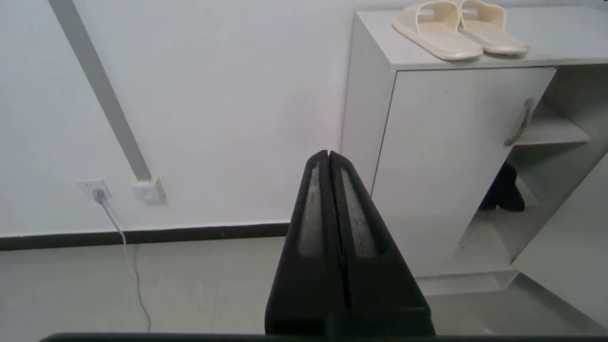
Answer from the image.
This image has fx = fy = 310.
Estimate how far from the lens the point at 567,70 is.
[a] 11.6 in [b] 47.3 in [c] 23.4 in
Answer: [c] 23.4 in
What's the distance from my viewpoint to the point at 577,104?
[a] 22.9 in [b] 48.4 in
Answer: [a] 22.9 in
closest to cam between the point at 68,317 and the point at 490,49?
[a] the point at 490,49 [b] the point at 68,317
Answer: [a] the point at 490,49
